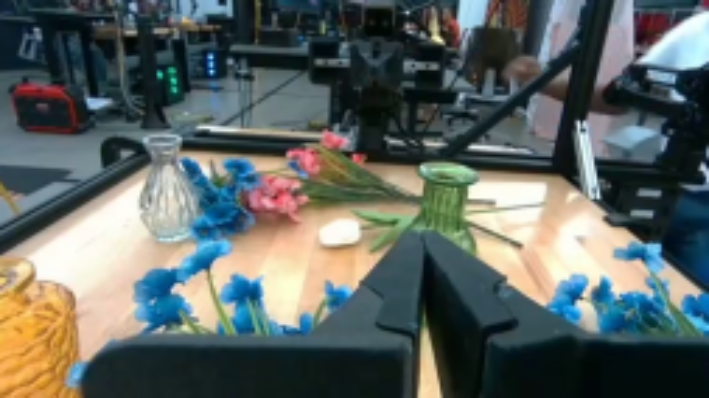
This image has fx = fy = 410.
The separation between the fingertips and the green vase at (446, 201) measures 21cm.
